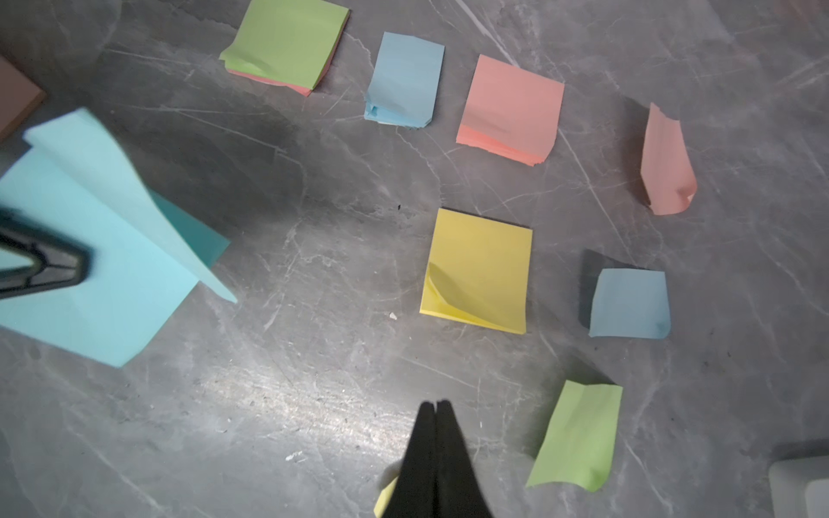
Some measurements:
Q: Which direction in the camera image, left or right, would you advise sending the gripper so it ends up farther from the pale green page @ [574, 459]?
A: Left
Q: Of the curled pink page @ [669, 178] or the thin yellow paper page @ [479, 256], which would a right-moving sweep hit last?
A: The curled pink page
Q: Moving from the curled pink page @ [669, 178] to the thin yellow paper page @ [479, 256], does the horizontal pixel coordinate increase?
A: No
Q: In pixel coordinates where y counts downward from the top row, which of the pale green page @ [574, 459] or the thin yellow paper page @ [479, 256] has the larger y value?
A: The pale green page
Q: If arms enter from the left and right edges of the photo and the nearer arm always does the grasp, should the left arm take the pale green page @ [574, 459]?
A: No
